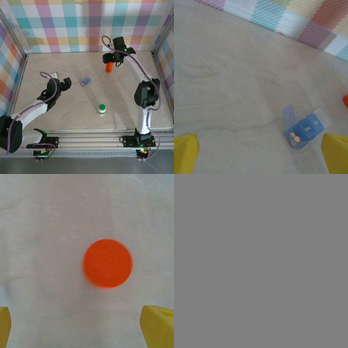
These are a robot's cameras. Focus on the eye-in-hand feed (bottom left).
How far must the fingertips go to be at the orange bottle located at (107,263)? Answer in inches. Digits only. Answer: 3.7
